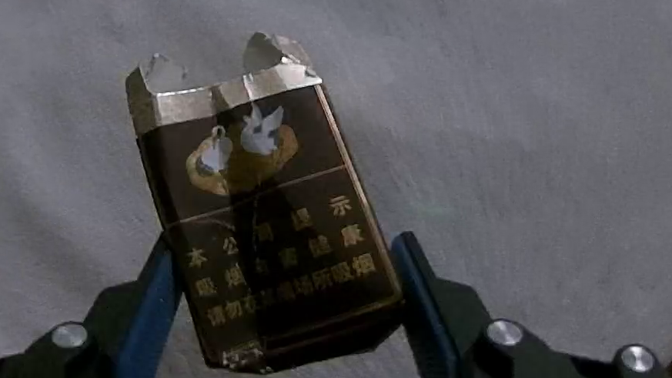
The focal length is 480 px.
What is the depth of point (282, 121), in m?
0.117
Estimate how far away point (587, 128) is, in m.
0.149
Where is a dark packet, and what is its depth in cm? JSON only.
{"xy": [272, 232], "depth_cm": 10.6}
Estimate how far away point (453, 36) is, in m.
0.183
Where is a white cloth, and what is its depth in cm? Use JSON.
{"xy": [575, 82], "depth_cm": 15.7}
